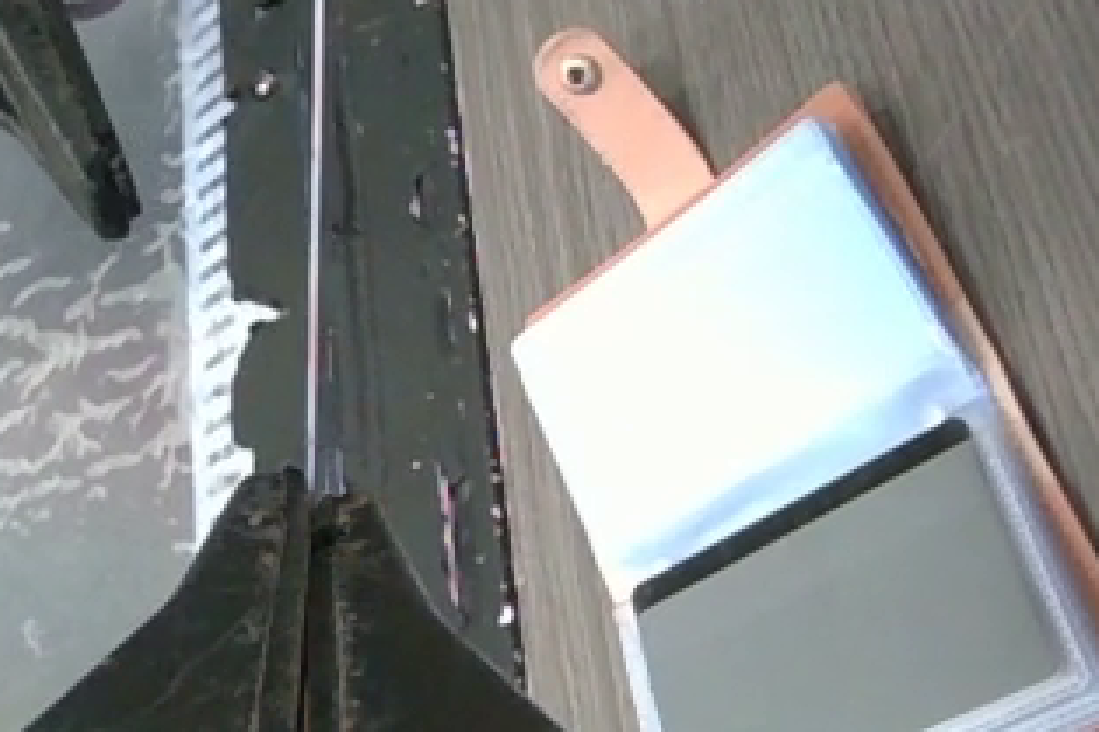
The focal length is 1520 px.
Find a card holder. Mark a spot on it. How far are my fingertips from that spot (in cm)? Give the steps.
Where the fingertips would meet: pixel (312, 521), depth: about 14.9 cm
Card holder: pixel (859, 583), depth: about 29.6 cm
Ahead = object depth - fingertip depth = 29.6 - 14.9 = 14.7 cm
Right of the fingertips: about 10.4 cm
Down from the fingertips: about 3.0 cm
Total distance = sqrt(ahead^2 + right^2 + down^2) = sqrt(14.7^2 + 10.4^2 + 3.0^2) = 18.3 cm
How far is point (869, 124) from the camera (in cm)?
32.6
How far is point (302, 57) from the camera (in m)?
0.503
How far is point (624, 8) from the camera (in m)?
0.401
